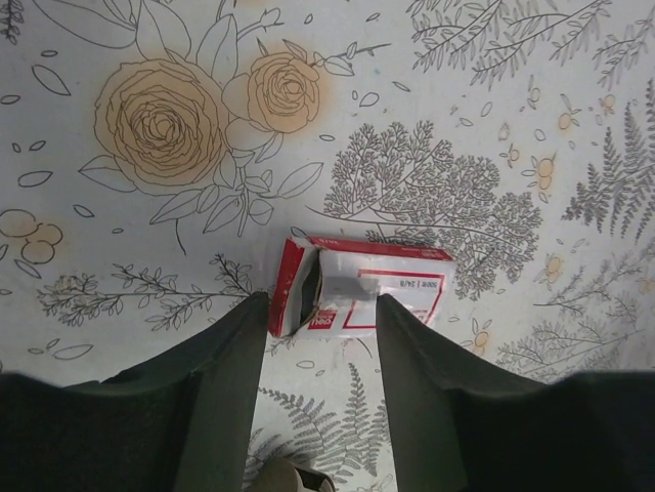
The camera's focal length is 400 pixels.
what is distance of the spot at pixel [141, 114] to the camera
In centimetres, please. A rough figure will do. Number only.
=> 12
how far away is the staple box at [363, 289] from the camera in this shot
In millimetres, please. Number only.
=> 153
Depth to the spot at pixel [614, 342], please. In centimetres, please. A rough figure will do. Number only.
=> 28
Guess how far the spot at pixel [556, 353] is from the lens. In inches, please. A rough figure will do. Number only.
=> 10
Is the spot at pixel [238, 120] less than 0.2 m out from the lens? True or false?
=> True.
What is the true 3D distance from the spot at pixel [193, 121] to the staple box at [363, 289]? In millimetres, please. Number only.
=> 84
